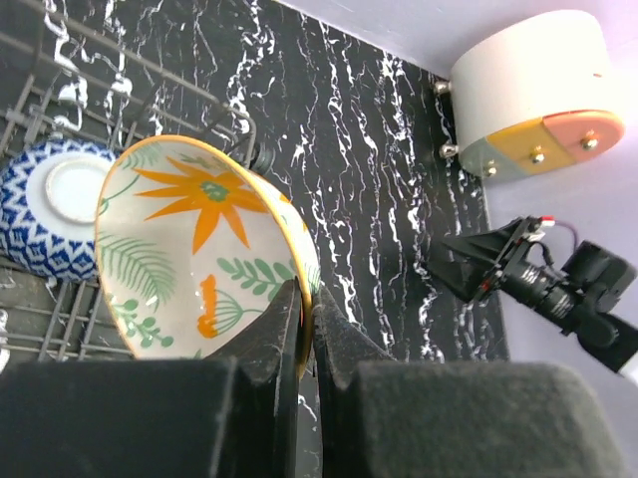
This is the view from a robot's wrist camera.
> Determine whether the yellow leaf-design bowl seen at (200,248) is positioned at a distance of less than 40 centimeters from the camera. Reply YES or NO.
YES
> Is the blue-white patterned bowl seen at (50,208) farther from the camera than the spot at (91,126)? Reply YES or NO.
NO
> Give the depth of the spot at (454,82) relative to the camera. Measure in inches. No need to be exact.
27 inches
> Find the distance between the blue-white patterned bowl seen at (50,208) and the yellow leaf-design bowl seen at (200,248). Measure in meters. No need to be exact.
0.15 meters
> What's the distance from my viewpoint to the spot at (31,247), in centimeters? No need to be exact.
27 centimeters
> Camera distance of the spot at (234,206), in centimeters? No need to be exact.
18 centimeters
